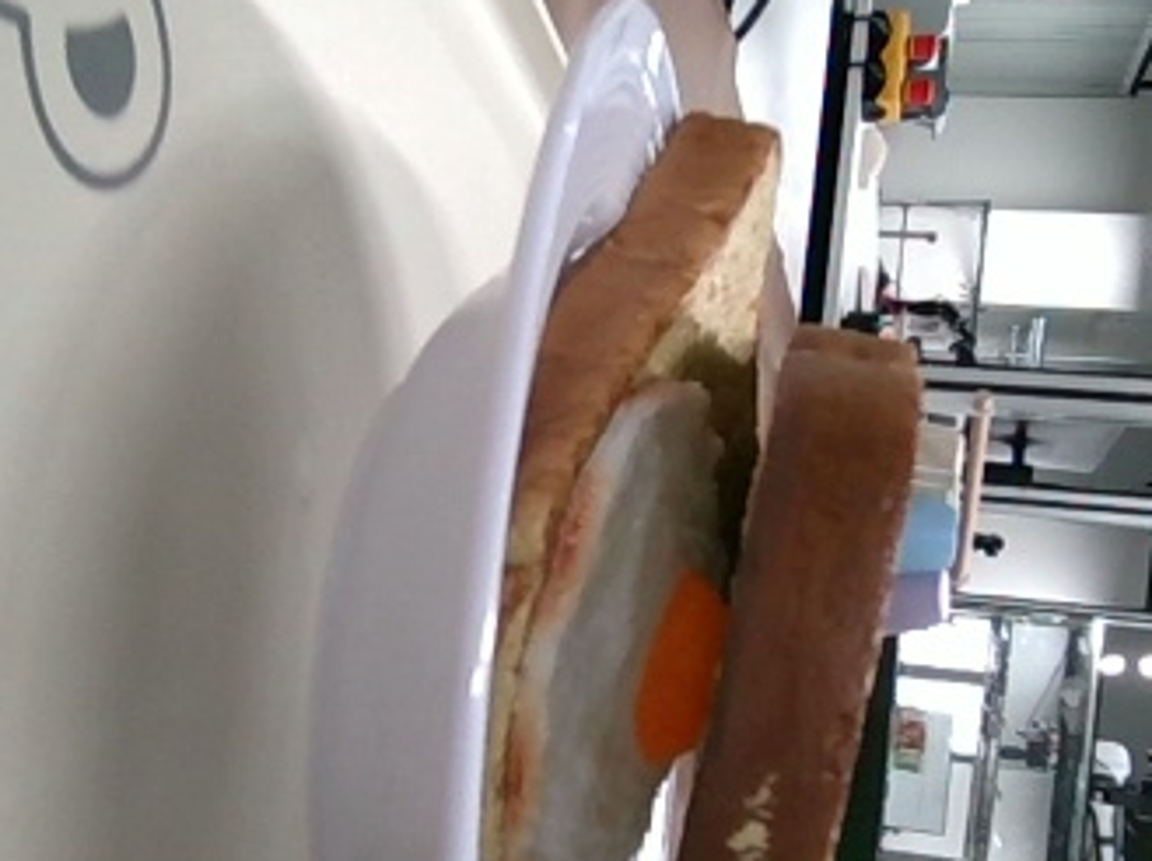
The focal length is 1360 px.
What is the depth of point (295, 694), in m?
0.26
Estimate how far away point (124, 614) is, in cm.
20.1
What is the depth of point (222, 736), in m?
0.23
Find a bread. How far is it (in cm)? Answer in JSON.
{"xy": [821, 533], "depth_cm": 15.3}
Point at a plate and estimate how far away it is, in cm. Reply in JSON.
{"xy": [407, 617], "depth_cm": 16.4}
